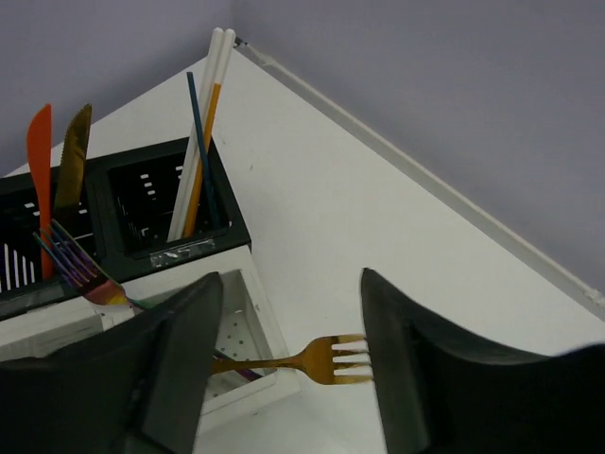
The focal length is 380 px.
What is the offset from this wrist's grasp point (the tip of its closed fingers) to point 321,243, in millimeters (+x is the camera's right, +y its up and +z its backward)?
(25, 4, -275)

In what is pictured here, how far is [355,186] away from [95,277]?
323mm

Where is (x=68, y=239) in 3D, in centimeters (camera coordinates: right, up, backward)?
(-13.0, -0.6, -20.4)

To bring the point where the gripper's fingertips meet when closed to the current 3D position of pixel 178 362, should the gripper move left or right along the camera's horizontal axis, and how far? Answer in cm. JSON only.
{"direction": "left", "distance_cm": 2.7}

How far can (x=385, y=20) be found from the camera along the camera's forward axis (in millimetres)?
411

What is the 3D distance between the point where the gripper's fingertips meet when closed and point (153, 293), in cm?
13.5

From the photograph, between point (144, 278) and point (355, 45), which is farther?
point (355, 45)

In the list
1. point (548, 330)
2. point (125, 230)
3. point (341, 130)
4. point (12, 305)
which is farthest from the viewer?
point (341, 130)

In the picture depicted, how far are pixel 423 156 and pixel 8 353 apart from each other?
18.69 inches

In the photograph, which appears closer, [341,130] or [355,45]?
[355,45]

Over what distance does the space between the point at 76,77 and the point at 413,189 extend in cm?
42.5

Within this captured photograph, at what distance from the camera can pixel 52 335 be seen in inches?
9.14

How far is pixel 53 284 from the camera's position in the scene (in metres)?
0.238

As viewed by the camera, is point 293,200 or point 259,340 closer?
point 259,340

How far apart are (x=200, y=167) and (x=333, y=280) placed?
187 mm

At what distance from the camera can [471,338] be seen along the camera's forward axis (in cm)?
7.9

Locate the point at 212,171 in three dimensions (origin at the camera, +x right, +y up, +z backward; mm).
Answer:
(-73, 46, -294)

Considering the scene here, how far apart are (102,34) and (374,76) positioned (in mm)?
323

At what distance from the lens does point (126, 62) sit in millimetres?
467

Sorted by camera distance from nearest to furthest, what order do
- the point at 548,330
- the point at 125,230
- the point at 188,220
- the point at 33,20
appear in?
1. the point at 125,230
2. the point at 188,220
3. the point at 33,20
4. the point at 548,330

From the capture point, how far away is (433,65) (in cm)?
41.0

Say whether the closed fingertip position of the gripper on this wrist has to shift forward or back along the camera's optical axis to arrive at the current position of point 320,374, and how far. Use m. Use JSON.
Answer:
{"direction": "forward", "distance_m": 0.066}

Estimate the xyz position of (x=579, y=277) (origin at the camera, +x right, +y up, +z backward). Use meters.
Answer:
(0.342, -0.060, -0.460)

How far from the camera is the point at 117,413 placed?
6.5cm

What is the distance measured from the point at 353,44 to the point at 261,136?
0.528ft

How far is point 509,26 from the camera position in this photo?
0.337 meters

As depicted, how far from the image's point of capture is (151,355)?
7.9 cm
